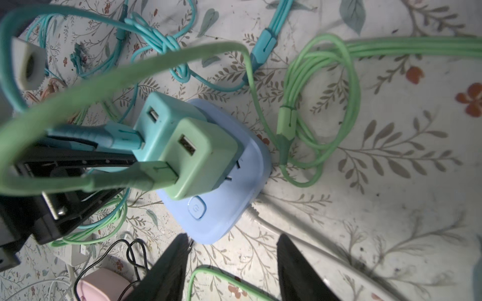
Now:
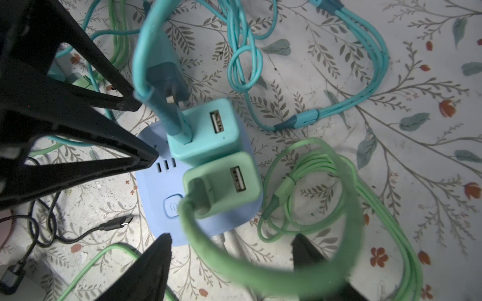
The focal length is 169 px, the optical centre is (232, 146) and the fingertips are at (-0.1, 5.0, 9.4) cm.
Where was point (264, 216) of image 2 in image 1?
[283, 162]
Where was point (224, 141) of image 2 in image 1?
[163, 123]
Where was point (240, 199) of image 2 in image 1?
[198, 160]
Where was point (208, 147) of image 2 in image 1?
[157, 137]
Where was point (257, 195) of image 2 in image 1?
[208, 145]
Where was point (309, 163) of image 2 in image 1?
[293, 78]
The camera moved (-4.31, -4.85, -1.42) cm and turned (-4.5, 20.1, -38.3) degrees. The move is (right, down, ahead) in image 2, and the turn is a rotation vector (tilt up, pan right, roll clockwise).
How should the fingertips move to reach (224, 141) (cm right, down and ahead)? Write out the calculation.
Match in image 1: (163, 123)
Lens distortion: small
Corrected for the turn = (163, 123) rotated by (4.5, -20.1, 38.3) degrees = (126, 34)
Shift in y = 34 - 141 = -107 px
Pixels from centre = 34 - 146 = -112 px
Depth = (focal length * move down - pixels from centre * move ahead) / shift = (169 * (-4.85) - (-112) * (-1.42)) / (-107) = (-819.65 - 159.04) / (-107) = -978.69 / (-107) = 9.1 cm
Right of the camera = (x - centre x) * depth / focal length = (224 - 232) * 9.1 / 169 = -0.4 cm
Down from the camera = (y - centre y) * depth / focal length = (141 - 146) * 9.1 / 169 = -0.3 cm
Offset = (right, down, depth) - fingertips = (-0.4, -0.3, 9.1) - (-0.1, 5.0, 9.4) = (-0.3, -5.3, -0.3) cm
Between the fingers? no
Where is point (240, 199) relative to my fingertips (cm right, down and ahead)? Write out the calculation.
Match in image 1: (198, 160)
Lens distortion: small
Corrected for the turn = (198, 160) rotated by (4.5, -20.1, 38.3) degrees = (136, 100)
Shift in x = 136 - 240 = -104 px
Pixels from centre = 136 - 232 = -96 px
Depth = (focal length * move right - pixels from centre * move ahead) / shift = (169 * (-4.31) - (-96) * (-1.42)) / (-104) = (-728.39 - 136.32) / (-104) = -864.71 / (-104) = 8.3 cm
Right of the camera ~ 0.4 cm
Down from the camera ~ 2.4 cm
Offset = (right, down, depth) - fingertips = (0.4, 2.4, 8.3) - (-0.1, 5.0, 9.4) = (0.5, -2.6, -1.1) cm
Between the fingers? no
